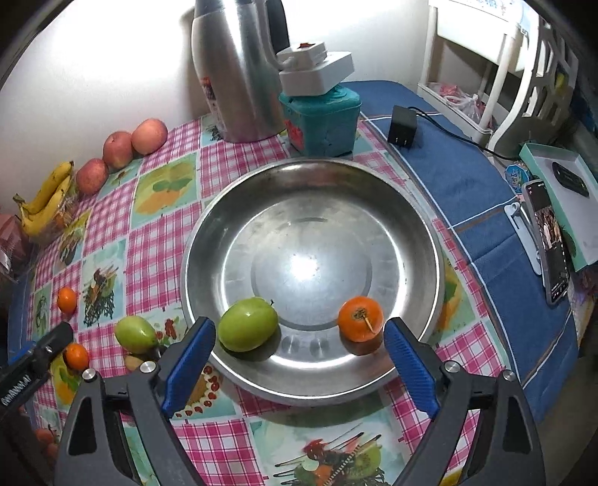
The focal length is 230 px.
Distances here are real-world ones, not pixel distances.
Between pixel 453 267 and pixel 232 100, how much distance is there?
13.34 inches

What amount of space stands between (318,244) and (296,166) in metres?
0.089

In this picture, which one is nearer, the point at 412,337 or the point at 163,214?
the point at 412,337

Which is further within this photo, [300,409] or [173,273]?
[173,273]

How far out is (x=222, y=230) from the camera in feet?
0.748

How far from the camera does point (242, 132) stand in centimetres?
29.7

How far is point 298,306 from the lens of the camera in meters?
0.202

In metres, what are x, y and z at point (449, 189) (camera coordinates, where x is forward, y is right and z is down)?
(0.244, 0.198, -0.089)

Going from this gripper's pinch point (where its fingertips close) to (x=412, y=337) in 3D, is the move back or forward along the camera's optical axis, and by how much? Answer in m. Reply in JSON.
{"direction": "back", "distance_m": 0.044}

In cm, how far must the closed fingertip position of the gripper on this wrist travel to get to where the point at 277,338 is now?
7.3

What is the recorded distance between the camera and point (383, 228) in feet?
0.731

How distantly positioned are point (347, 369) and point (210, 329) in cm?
11.8

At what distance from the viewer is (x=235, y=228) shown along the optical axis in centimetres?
23.7

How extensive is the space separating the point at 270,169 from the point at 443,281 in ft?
0.666

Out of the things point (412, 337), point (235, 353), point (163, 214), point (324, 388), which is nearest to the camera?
point (412, 337)

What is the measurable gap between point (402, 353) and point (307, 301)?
12.5cm

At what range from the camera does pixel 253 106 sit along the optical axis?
0.263 meters

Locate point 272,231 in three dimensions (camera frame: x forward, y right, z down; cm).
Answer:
(23.7, -2.6, -2.7)

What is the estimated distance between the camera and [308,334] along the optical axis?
0.190 metres

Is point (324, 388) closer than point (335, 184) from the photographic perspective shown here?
Yes

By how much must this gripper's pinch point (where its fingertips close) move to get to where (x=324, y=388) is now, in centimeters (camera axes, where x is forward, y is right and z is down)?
(1.9, 1.9, 6.0)

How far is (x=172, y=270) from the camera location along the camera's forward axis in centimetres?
22.9

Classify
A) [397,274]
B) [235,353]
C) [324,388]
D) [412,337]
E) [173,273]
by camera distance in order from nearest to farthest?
1. [412,337]
2. [324,388]
3. [235,353]
4. [397,274]
5. [173,273]

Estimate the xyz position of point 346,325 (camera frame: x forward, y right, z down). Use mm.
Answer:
(167, 37, 52)

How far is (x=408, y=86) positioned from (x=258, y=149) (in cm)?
46.7

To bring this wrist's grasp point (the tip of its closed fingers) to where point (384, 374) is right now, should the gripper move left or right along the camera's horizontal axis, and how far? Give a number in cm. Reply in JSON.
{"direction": "right", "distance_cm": 6.1}

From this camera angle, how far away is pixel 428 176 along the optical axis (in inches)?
10.06
